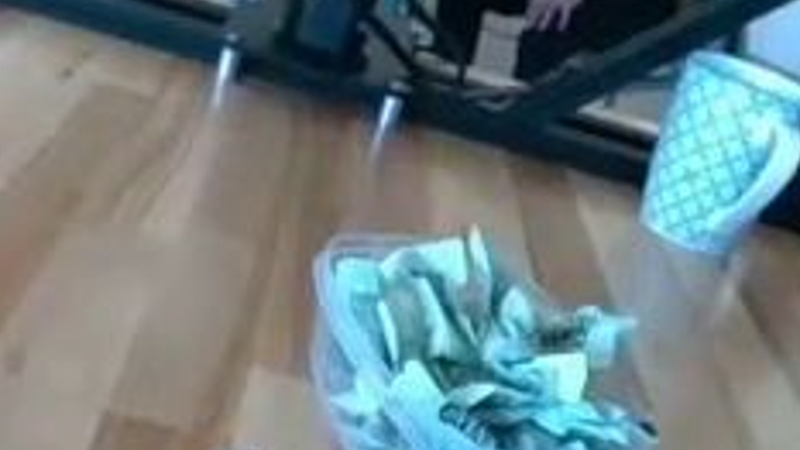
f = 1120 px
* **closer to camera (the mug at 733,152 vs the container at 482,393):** the container
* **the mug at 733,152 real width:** 8.0 cm
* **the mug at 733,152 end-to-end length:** 11.3 cm
